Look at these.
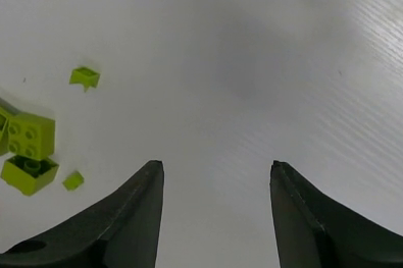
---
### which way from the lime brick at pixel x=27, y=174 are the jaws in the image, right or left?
right

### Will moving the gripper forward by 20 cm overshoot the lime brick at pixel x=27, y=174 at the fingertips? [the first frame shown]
yes

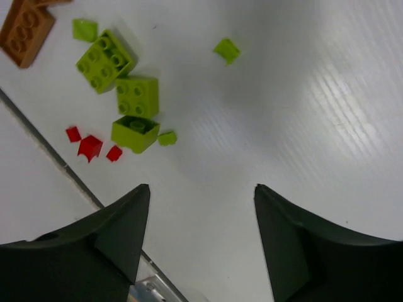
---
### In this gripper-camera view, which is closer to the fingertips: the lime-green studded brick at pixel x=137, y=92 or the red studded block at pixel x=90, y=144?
the lime-green studded brick

